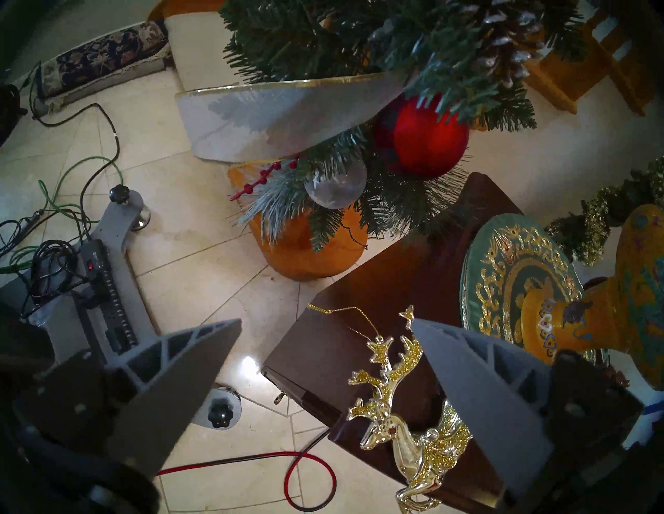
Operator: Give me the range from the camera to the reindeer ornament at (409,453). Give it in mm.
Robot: 133 millimetres
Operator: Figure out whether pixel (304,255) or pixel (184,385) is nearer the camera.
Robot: Pixel (184,385)
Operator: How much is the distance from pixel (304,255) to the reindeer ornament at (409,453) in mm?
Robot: 617 millimetres
